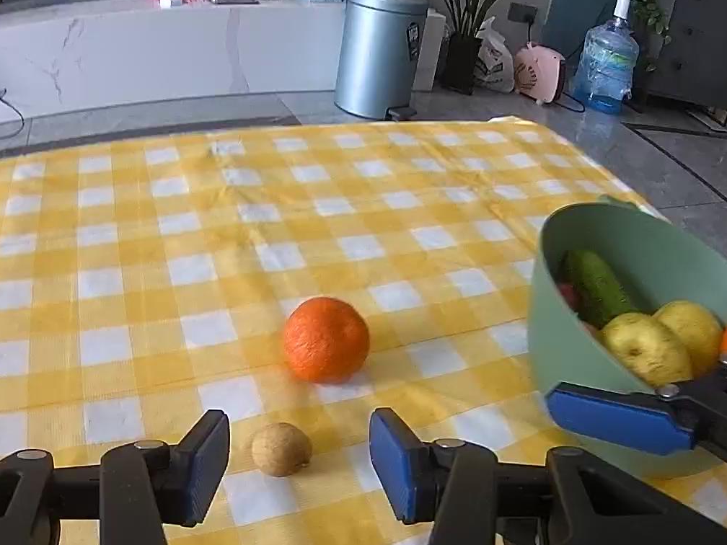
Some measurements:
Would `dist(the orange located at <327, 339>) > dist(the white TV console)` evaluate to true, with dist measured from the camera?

no

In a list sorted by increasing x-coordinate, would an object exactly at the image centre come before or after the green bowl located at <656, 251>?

before

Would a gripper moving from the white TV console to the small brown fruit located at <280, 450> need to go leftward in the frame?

no

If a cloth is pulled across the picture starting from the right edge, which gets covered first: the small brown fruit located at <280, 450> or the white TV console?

the small brown fruit

